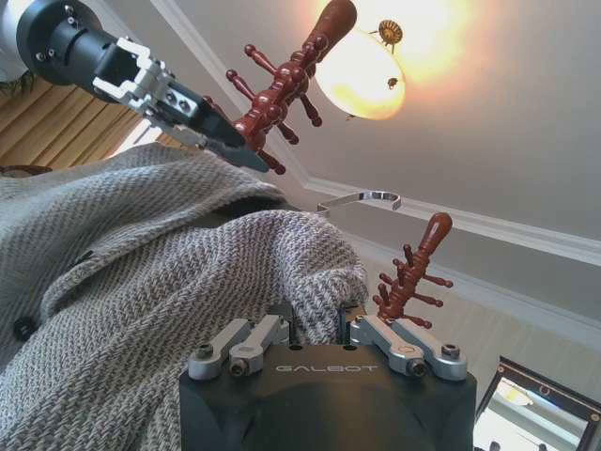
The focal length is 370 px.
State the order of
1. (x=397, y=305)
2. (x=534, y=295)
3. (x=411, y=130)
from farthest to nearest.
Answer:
(x=534, y=295)
(x=411, y=130)
(x=397, y=305)

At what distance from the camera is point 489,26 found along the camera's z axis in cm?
166.5

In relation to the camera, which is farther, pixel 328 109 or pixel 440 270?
pixel 440 270

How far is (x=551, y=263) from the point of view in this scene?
8.738 feet

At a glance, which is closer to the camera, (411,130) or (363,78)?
(363,78)

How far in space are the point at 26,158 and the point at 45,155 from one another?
180 mm

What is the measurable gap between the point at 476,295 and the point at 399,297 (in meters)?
2.710

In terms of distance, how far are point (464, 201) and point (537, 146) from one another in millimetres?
930

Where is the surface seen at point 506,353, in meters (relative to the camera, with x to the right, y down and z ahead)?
(1.865, 1.113, 3.236)

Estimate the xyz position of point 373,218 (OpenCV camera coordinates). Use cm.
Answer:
(83.8, -10.9, 402.2)

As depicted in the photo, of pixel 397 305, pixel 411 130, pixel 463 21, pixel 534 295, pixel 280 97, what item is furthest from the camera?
pixel 534 295

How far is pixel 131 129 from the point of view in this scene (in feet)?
15.277

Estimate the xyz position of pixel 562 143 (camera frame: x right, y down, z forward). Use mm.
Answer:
(1401, -450, 1922)

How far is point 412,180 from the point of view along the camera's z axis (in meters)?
3.143

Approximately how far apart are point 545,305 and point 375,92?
105.99 inches

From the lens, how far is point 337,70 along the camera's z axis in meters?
1.873

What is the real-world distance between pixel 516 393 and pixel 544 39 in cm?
268.8

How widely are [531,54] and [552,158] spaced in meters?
0.663

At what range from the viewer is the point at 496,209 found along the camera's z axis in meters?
2.775

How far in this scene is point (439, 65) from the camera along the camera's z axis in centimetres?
199.5

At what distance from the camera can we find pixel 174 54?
3594 millimetres

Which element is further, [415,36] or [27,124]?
[27,124]

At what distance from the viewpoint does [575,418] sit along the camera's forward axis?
2712 mm
